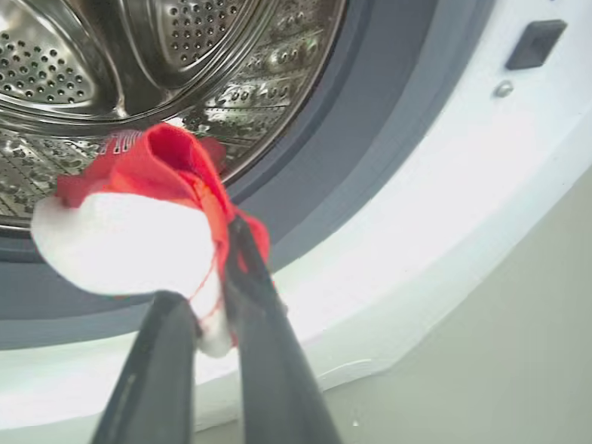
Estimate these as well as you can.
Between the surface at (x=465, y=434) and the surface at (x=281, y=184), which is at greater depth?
the surface at (x=465, y=434)
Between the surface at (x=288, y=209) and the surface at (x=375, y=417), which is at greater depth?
the surface at (x=375, y=417)
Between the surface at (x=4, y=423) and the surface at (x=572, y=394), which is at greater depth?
the surface at (x=572, y=394)
